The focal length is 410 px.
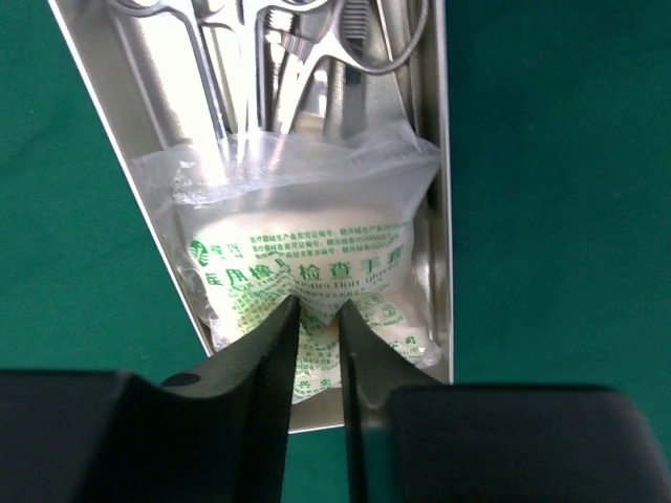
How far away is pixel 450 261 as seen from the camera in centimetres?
15.4

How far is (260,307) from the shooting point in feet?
0.44

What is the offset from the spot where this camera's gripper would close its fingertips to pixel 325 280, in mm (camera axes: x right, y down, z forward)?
(3, -9, -20)

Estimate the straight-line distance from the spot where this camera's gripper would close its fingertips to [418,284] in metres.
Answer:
0.04

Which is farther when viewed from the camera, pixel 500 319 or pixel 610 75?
pixel 500 319

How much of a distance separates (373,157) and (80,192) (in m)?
0.10

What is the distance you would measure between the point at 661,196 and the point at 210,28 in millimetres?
168

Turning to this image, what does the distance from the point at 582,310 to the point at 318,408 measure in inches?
4.91

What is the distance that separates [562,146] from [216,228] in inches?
4.72

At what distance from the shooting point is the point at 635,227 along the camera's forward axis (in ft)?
0.52

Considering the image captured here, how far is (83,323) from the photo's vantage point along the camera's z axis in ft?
0.57

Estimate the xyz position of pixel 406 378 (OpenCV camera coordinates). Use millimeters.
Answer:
(14, 23, 77)

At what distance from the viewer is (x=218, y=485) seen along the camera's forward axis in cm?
6.1

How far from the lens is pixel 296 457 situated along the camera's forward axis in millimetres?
229

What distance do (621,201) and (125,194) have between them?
18.3cm

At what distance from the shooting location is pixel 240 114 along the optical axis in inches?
5.06

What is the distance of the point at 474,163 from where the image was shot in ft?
0.47

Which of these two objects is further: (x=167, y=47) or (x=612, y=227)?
(x=612, y=227)

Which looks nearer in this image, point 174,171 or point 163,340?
point 174,171

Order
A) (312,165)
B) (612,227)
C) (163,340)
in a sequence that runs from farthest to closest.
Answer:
1. (163,340)
2. (612,227)
3. (312,165)

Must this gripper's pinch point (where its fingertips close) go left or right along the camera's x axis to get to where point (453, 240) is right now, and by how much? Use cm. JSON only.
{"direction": "right", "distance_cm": 5.2}

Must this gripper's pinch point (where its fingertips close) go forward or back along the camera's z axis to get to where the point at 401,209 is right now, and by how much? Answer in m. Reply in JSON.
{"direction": "back", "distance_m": 0.024}

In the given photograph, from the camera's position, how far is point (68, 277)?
0.530ft

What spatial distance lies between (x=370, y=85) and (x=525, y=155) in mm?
61

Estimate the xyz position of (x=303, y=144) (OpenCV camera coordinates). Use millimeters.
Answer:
(-9, -32, 121)

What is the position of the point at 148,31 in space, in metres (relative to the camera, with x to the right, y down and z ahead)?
(-0.054, -0.065, 0.118)

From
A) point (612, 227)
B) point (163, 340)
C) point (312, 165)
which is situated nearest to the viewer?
point (312, 165)
